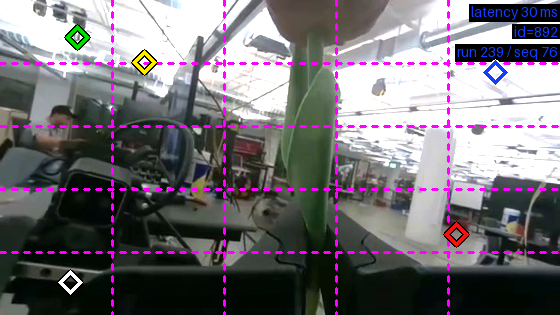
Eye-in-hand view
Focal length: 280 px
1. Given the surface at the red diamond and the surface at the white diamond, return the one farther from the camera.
the surface at the red diamond
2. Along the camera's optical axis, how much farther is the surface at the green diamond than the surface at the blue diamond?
0.84 metres
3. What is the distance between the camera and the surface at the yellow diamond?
4.55 metres
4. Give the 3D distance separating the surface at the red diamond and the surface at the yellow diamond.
5.99 metres
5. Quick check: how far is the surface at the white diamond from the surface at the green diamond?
5.48 metres
